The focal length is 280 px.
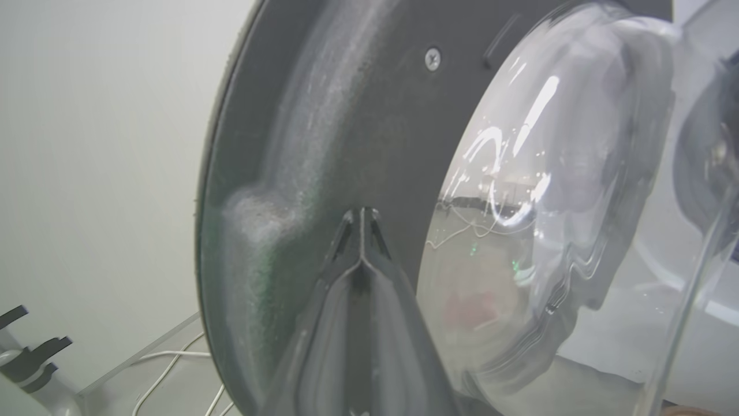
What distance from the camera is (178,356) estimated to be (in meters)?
0.787

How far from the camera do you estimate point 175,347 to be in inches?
31.64

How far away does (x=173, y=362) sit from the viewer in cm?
77.8
